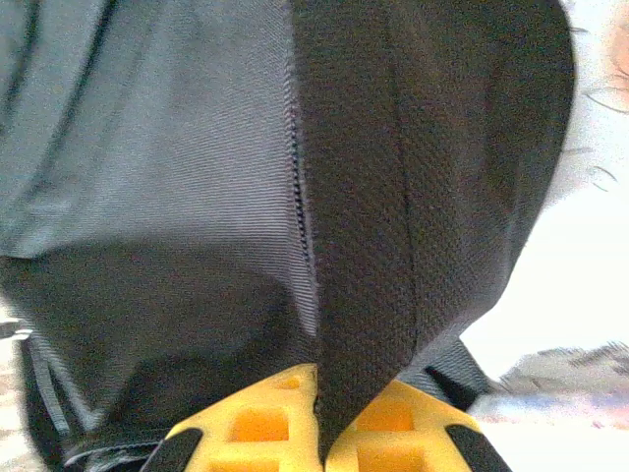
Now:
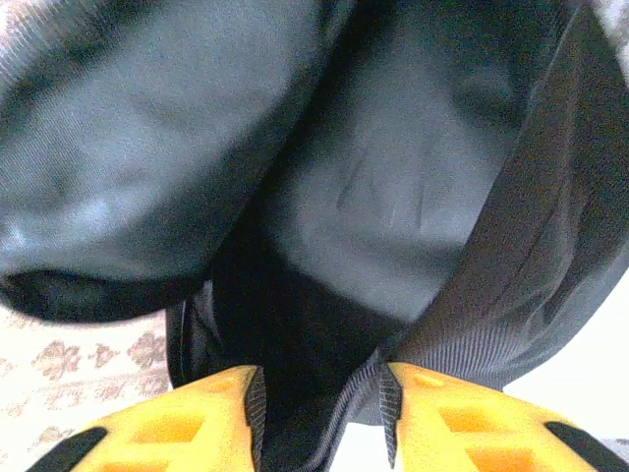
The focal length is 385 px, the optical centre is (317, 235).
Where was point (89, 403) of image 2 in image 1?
out of view
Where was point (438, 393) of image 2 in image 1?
on the gripper
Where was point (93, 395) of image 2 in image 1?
out of view
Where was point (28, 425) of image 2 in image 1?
out of view
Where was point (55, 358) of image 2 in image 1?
out of view
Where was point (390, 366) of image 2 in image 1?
on the gripper
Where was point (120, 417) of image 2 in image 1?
on the gripper
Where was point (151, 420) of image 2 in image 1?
on the gripper
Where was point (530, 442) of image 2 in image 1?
on the gripper
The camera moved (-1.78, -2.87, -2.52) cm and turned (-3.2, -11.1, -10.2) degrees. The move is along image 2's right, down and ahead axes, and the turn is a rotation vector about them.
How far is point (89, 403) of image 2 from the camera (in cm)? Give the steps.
Match in image 1: out of view, so can't triangulate
Depth ≈ 63.6 cm
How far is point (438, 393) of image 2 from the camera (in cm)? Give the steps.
Match in image 1: it moves with the camera, so can't triangulate
Depth ≈ 7.3 cm
